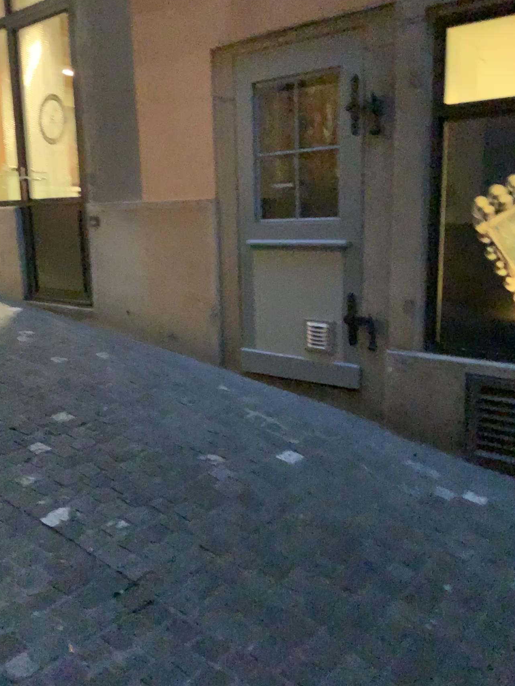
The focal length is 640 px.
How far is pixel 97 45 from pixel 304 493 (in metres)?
3.61

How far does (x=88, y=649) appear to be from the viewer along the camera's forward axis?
1.84m

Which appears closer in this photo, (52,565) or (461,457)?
(52,565)

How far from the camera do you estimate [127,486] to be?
2.76 meters

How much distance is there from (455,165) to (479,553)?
182cm

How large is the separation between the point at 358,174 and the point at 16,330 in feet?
9.44

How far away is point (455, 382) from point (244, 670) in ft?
6.13

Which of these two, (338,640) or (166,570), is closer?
(338,640)

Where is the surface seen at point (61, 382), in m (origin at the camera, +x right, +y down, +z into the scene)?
(-1.19, 0.24, 3.85)

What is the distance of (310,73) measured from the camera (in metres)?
3.48

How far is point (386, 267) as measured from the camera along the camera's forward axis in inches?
134

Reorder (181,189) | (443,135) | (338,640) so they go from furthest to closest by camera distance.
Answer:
1. (181,189)
2. (443,135)
3. (338,640)

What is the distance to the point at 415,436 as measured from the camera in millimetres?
3381

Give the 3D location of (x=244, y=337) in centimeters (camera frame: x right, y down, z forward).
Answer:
(-8, -4, 411)

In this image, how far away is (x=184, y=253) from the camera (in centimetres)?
429

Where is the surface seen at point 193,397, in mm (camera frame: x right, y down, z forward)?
(-379, 320, 3770)

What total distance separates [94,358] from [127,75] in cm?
201

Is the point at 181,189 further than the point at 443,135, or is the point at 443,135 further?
the point at 181,189

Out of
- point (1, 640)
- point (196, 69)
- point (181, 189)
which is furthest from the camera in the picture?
point (181, 189)

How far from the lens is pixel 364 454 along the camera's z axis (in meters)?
3.21

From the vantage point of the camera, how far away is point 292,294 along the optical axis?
380cm

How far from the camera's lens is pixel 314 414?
363 cm

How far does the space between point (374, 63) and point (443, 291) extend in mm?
1223
